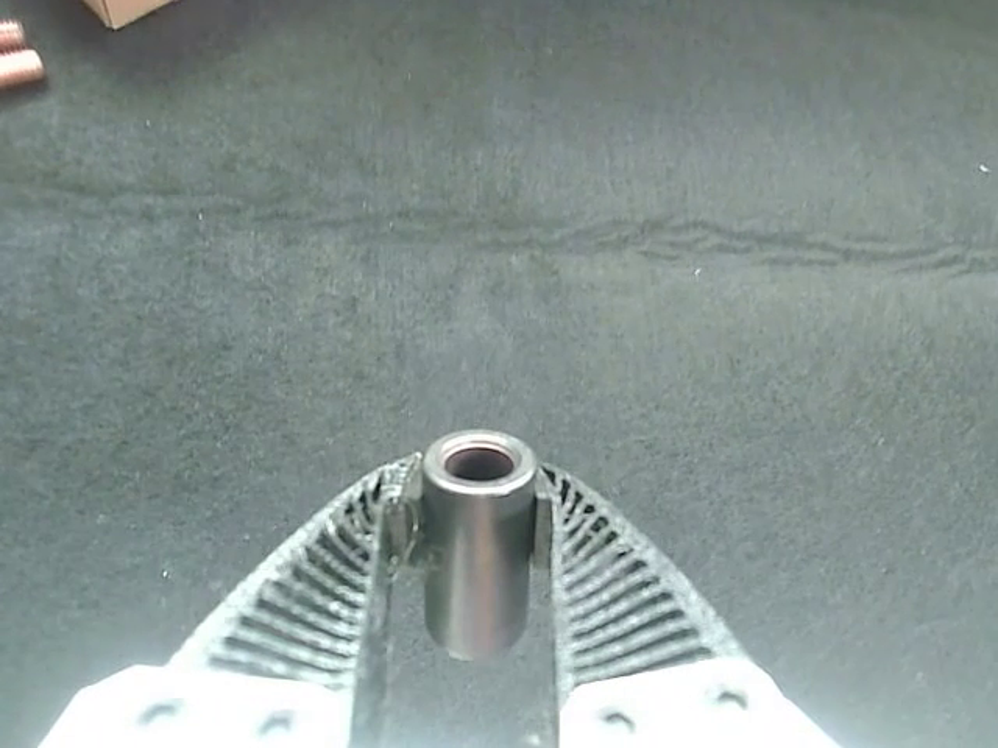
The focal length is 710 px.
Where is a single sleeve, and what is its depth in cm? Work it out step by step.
Pixel: (476, 578)
Edges: (464, 660), (484, 430)
Apparent size = sqrt((484 - 464)^2 + (660 - 430)^2) = 231 px
Actual size: about 4.4 cm
Depth = focal length * actual size / apparent size = 710 * 4.4 / 231 = 13.5 cm
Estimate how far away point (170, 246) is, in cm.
22.7
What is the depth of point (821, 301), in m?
0.297
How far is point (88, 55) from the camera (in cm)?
23.8
